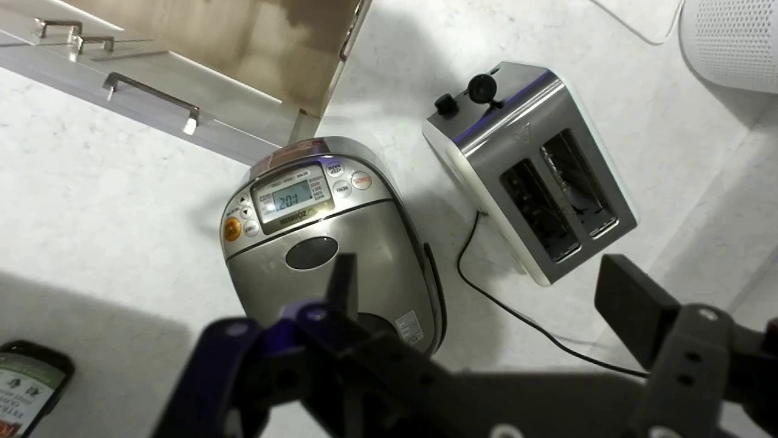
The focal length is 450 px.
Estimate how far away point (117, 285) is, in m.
0.681
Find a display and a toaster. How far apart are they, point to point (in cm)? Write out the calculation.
Display: pixel (295, 193), depth ≈ 49.5 cm
Toaster: pixel (509, 132), depth ≈ 48.8 cm
Offset across the image ≈ 24.4 cm
Depth offset = 49.5 − 48.8 = 0.7 cm
Distance = √(offset across the image² + depth offset²) = √(24.4² + 0.7²) = 24.4 cm
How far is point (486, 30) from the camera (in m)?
0.624
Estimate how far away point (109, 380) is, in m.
0.740
